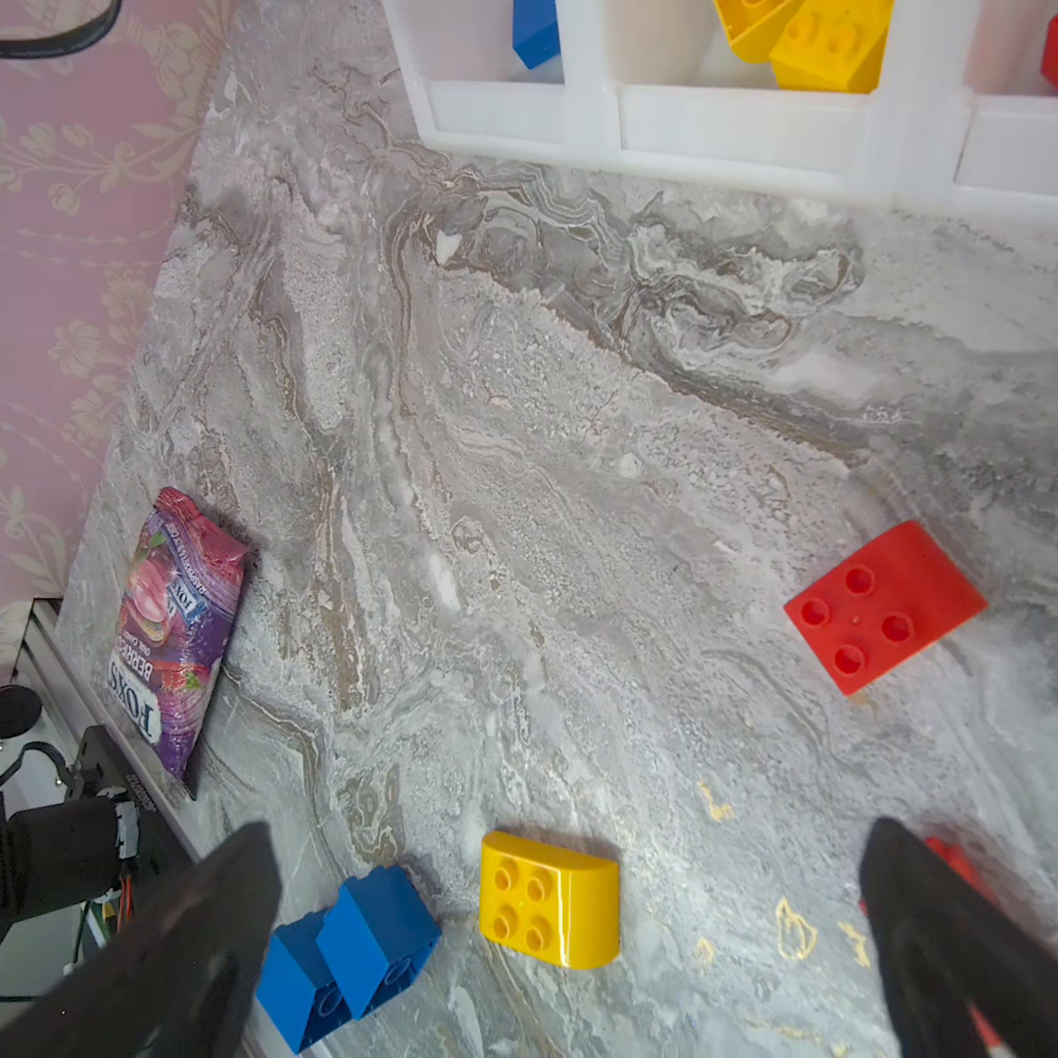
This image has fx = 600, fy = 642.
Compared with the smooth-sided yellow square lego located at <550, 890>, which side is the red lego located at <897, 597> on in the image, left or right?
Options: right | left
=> right
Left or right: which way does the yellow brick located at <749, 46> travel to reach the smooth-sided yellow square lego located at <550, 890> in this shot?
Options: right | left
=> left
